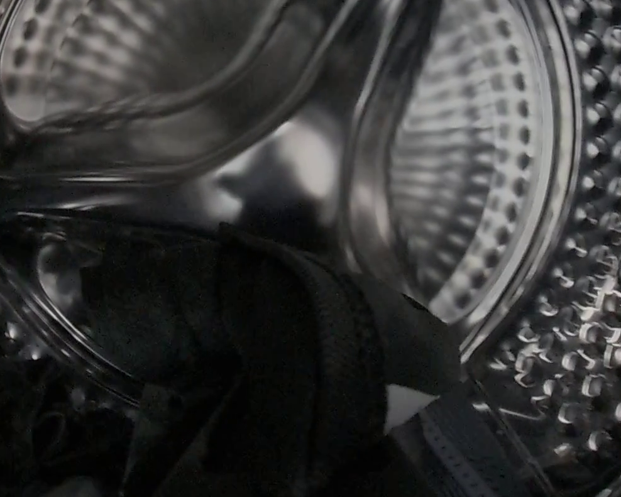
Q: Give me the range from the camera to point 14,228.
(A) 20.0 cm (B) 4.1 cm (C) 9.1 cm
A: (A) 20.0 cm
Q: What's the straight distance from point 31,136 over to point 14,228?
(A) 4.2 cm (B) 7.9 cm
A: (B) 7.9 cm
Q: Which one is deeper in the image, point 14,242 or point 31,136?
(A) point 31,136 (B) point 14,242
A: (B) point 14,242
